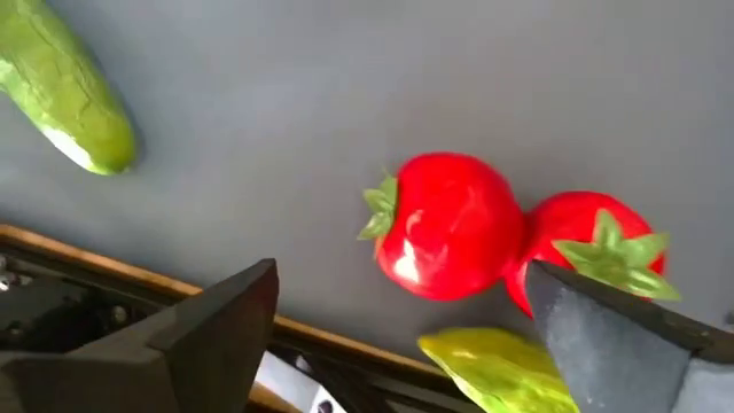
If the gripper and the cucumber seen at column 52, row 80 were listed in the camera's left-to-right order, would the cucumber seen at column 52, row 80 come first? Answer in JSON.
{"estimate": "yes"}
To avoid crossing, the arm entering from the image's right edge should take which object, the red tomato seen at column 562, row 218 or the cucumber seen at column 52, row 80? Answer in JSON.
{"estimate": "the red tomato"}
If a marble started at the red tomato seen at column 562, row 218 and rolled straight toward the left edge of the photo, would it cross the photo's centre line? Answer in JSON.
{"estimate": "yes"}
